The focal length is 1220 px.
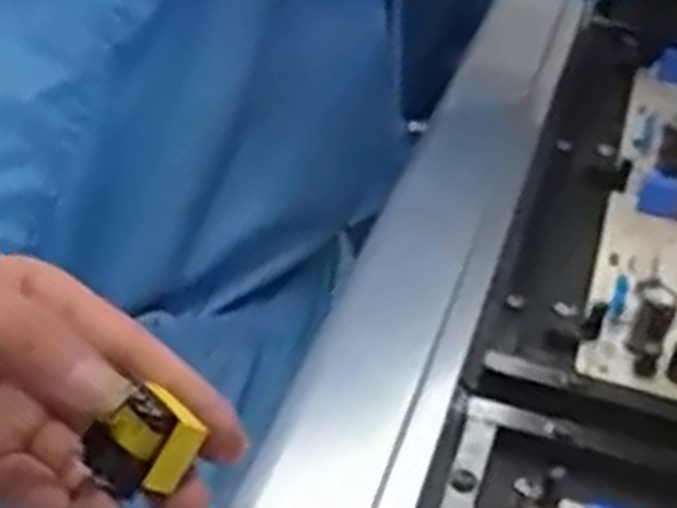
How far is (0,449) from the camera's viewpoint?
0.324 metres

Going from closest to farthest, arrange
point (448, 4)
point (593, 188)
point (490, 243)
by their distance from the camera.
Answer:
point (490, 243)
point (593, 188)
point (448, 4)

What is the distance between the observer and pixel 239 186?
680 mm

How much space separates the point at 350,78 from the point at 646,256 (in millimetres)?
254

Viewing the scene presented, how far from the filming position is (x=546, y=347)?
0.424m

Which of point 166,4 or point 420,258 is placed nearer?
point 420,258

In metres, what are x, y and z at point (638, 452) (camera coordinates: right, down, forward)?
(0.091, 0.061, 0.374)

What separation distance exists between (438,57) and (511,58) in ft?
1.667

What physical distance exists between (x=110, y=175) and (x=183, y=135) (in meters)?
0.045

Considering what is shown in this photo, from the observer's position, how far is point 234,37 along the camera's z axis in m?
0.650

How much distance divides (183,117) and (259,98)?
43 millimetres

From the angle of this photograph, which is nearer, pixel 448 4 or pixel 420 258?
pixel 420 258

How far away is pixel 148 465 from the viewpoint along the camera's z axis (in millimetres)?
294

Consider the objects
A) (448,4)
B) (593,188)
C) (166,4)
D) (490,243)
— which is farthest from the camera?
(448,4)

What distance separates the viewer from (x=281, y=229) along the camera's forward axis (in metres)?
0.701

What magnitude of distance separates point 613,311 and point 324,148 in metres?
0.290

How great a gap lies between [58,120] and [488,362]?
0.309 meters

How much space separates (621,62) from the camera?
653 mm

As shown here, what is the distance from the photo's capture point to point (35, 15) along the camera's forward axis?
2.009 ft

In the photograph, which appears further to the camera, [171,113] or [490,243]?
[171,113]

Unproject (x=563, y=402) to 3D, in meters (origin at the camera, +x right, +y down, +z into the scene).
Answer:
(0.071, 0.047, 0.387)

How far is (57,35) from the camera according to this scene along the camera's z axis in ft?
2.009

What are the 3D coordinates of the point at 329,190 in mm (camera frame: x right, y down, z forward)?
(-6, -36, 708)
